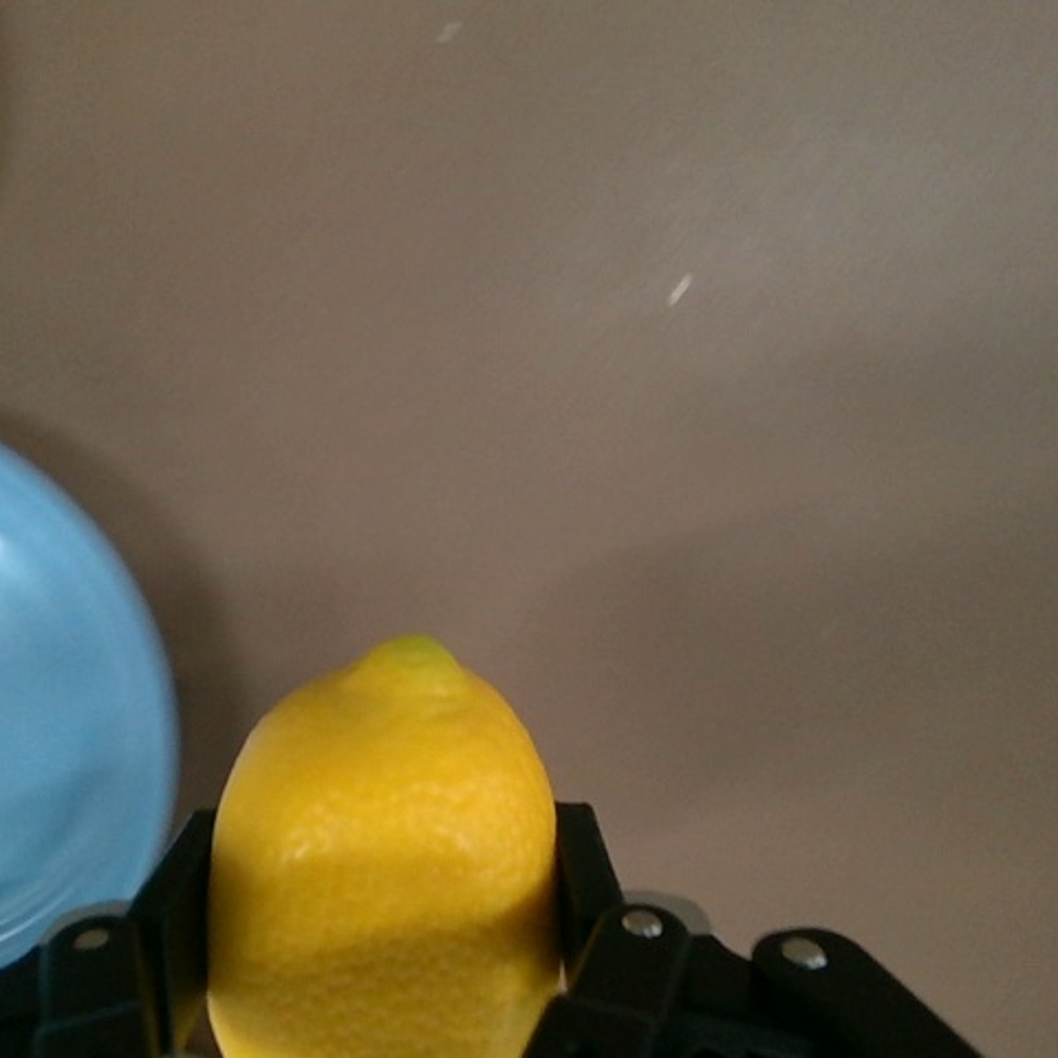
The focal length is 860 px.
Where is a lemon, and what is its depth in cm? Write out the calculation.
Location: (384, 856)
Edge pixels: (212, 846), (556, 846)
Size in pixels = 556 - 212 = 344 px
Real size: about 5.4 cm
Depth = focal length * real size / size in pixels = 860 * 5.4 / 344 = 13.5 cm
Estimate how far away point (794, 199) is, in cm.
25.3
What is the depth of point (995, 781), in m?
0.272
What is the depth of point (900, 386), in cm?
25.9
